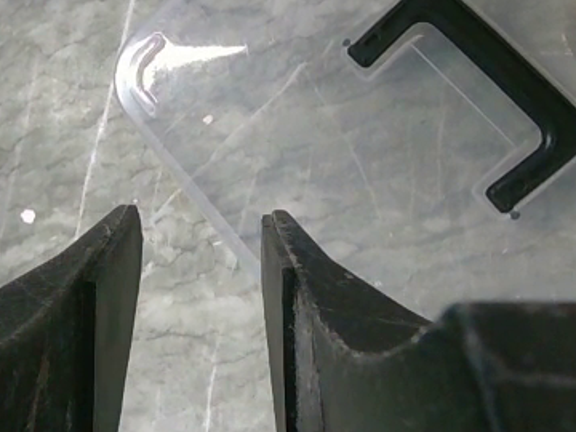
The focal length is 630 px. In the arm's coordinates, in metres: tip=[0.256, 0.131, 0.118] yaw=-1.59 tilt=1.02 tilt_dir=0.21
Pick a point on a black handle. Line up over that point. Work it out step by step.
Black handle: at (431, 5)
Going straight down, the gripper lands at: (309, 213)
Offset right in the image ≈ 0.049 m
Offset up in the image ≈ 0.074 m
Image right, in the arm's axes = (cos(yaw), sin(yaw)) = (cos(-1.59), sin(-1.59)) = (-0.019, -1.000)
Image up, in the arm's axes = (-sin(yaw), cos(yaw)) = (1.000, -0.019)
Move = offset right · image right + offset up · image up = 0.049 · (-0.019, -1.000) + 0.074 · (1.000, -0.019) = (0.073, -0.050) m
Goal = tip + move = (0.256, 0.131) + (0.073, -0.050) = (0.329, 0.081) m
Distance to move = √(0.073² + (-0.050)²) = 0.088 m
Lined up before the move (within 0.02 m)? 0.088 ≥ 0.02, so no
